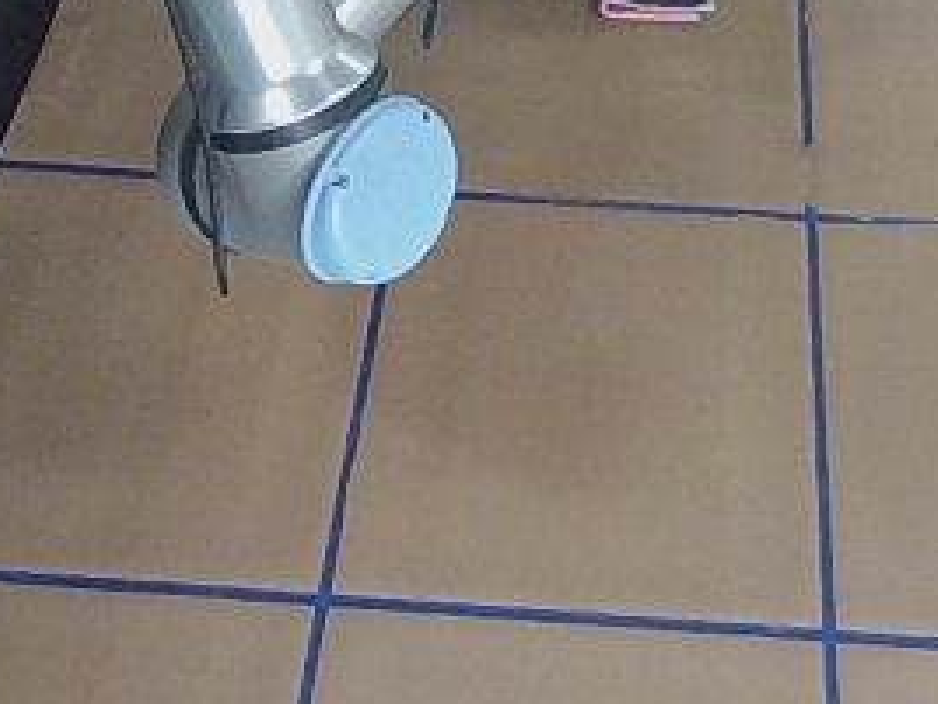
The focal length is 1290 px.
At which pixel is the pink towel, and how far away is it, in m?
(617, 8), 1.390 m
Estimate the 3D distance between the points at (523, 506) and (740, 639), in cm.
20.3
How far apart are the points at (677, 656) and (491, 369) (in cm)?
29.3
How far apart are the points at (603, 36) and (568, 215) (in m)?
0.239
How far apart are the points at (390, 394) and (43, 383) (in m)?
0.304
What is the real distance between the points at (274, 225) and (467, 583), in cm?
39.1
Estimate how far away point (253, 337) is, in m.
1.157
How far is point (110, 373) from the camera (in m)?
1.140
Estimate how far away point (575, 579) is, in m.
1.029
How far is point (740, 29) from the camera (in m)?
1.378
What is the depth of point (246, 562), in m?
1.036
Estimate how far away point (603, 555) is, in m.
1.042
